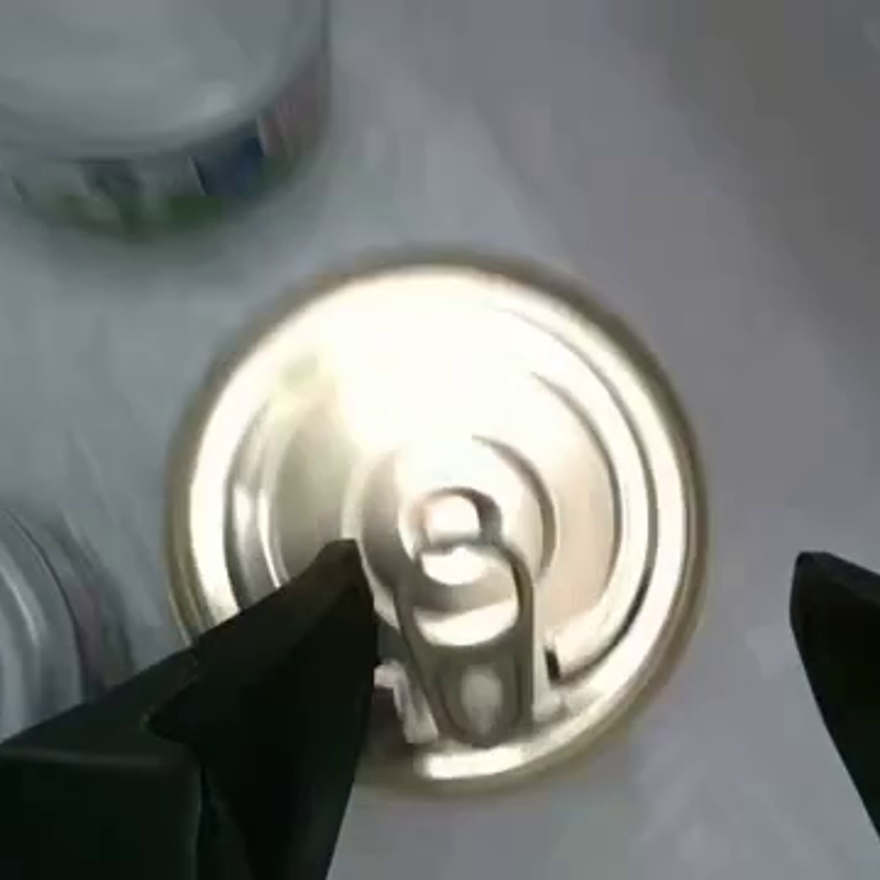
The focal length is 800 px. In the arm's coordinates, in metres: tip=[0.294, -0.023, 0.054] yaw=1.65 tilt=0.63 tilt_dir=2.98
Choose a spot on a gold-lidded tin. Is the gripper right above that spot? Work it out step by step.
Gold-lidded tin: pixel (438, 519)
Going straight down, the gripper lands at: (571, 588)
Error right in the image ≈ -0.021 m
Error up in the image ≈ 0.010 m
Image right, in the arm's axes = (cos(yaw), sin(yaw)) = (cos(1.65), sin(1.65)) = (-0.079, 0.997)
Image up, in the arm's axes = (-sin(yaw), cos(yaw)) = (-0.997, -0.079)
Move = error right × image right + error up × image up = -0.021 × (-0.079, 0.997) + 0.010 × (-0.997, -0.079) = (-0.008, -0.022) m
Goal = tip + move = (0.294, -0.023) + (-0.008, -0.022) = (0.286, -0.045) m
Length of the move = √((-0.008)² + (-0.022)²) = 0.023 m
Lined up (within 0.02 m)? 0.023 ≥ 0.02, so no
